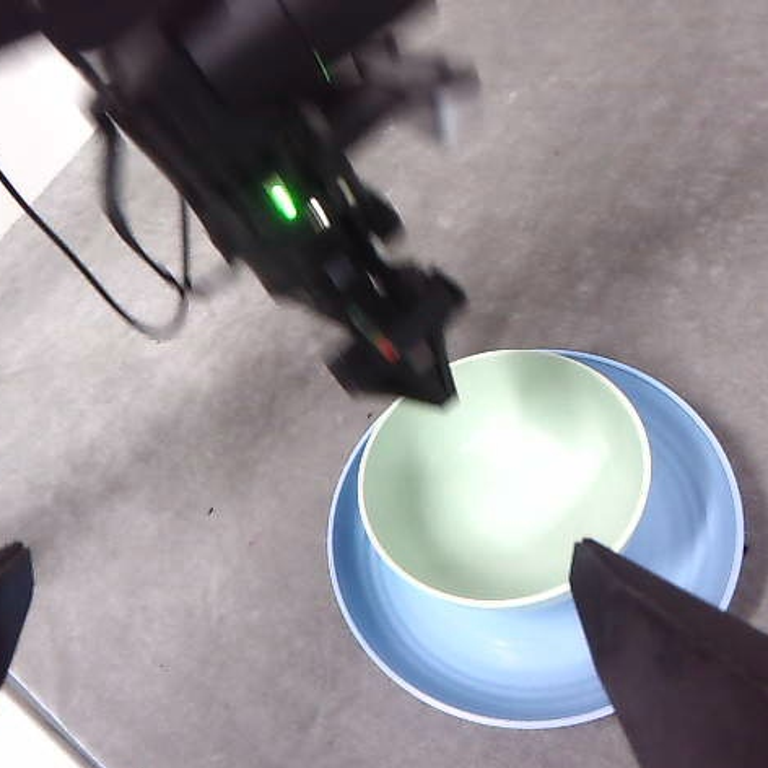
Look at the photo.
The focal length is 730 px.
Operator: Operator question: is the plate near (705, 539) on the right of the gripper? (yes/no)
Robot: Yes.
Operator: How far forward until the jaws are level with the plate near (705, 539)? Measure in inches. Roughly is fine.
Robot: The plate near (705, 539): 7 in.
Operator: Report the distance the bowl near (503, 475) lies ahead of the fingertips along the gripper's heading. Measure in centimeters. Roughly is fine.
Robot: Roughly 25 cm ahead of the tips.
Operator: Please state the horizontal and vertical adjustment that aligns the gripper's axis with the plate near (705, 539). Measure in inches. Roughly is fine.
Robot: Move 7 in right and 4 in down.
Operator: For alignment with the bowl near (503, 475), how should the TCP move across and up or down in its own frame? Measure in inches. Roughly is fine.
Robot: Move the gripper 4 in right and 5 in down.
